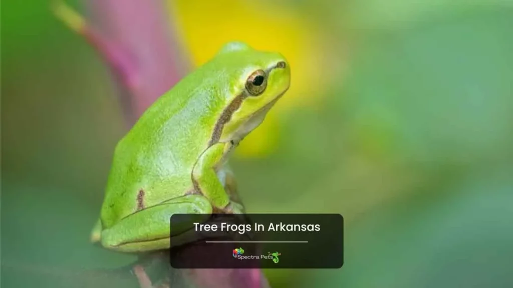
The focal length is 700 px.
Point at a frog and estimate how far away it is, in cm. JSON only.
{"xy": [188, 148], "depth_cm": 10.5}
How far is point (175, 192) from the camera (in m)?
0.10
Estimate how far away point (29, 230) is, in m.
0.13
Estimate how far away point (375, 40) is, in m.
0.14
